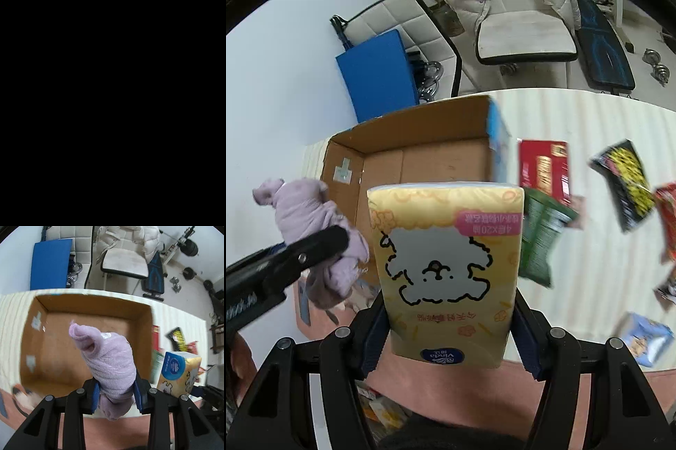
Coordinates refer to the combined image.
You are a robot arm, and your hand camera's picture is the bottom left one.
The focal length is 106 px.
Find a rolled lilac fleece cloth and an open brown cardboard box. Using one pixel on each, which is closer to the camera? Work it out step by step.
Rolled lilac fleece cloth: pixel (108, 358), depth ≈ 8.5 cm
Open brown cardboard box: pixel (49, 346), depth ≈ 29.9 cm
Compare the depths: 8.5 < 29.9
Answer: rolled lilac fleece cloth
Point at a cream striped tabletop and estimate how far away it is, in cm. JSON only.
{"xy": [175, 317], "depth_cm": 40.8}
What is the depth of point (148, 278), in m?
1.119
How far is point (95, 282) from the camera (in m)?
1.081
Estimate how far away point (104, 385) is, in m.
0.092
